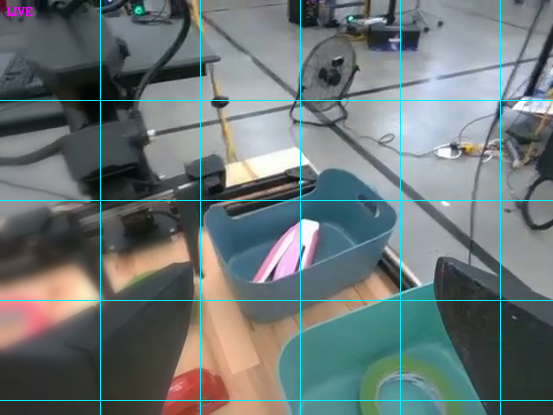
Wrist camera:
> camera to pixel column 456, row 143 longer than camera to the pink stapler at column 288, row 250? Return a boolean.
True
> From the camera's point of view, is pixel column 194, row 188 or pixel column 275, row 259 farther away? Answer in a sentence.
Of pixel column 275, row 259 and pixel column 194, row 188, the camera is farther from pixel column 275, row 259.
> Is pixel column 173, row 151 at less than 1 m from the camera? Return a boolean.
False
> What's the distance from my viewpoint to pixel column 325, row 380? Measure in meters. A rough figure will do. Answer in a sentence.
Seen from the camera, pixel column 325, row 380 lies at a depth of 0.48 m.
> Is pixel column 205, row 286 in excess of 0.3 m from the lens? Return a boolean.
True
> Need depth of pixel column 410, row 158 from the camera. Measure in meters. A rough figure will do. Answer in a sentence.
Pixel column 410, row 158 appears at a camera distance of 2.46 m.
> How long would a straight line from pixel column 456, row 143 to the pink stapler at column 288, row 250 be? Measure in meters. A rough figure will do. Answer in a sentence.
The Euclidean distance from pixel column 456, row 143 to the pink stapler at column 288, row 250 measures 2.36 m.
